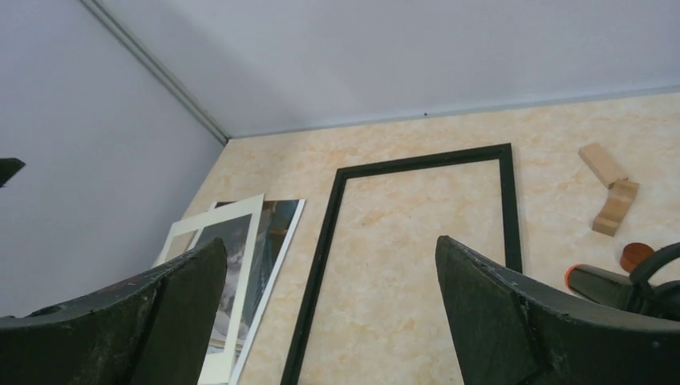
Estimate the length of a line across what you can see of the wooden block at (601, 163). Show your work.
True size ≈ 6.8 cm
Edges: (586, 146), (615, 180)
Size in pixels = sqrt((615 - 586)^2 + (180 - 146)^2) = 45 px
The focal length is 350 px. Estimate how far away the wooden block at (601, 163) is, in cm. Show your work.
Depth = focal length * true size / size in pixels = 350 * 6.8 / 45 = 52.9 cm
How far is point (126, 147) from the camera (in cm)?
86.1
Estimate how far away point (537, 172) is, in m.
0.55
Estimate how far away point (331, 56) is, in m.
0.72
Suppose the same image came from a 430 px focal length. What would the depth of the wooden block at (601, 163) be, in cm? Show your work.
Depth = focal length * true size / size in pixels = 430 * 6.8 / 45 = 65.0 cm
